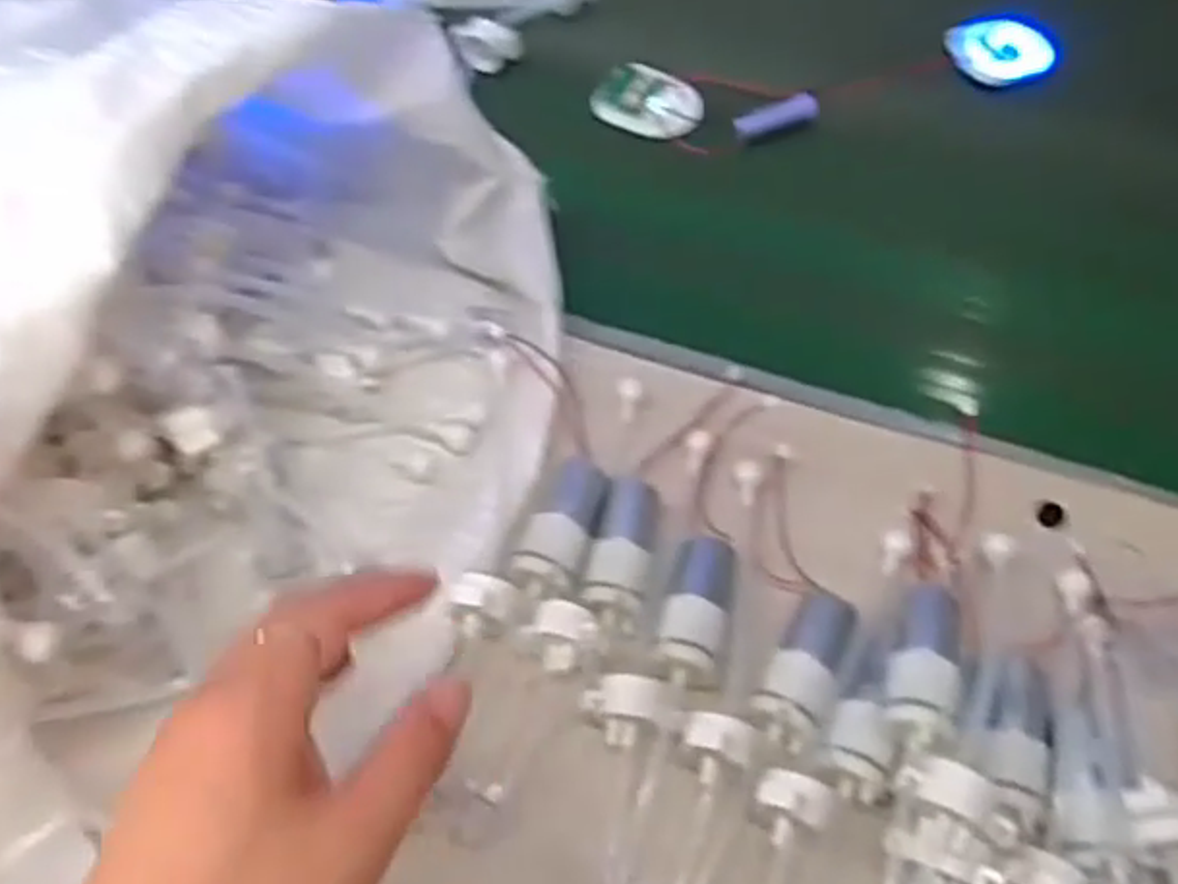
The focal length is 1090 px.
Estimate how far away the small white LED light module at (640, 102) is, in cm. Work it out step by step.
Edges: (598, 84), (700, 124)
Real size: about 6.4 cm
Size in pixels = sqrt((700 - 598)^2 + (124 - 84)^2) = 110 px
Distance from the camera = focal length * real size / size in pixels = 1090 * 6.4 / 110 = 63.4 cm
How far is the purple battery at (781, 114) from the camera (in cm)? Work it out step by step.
Edges: (734, 133), (819, 104)
Real size: about 5.2 cm
Size in pixels = sqrt((819 - 734)^2 + (133 - 104)^2) = 90 px
Distance from the camera = focal length * real size / size in pixels = 1090 * 5.2 / 90 = 63.0 cm
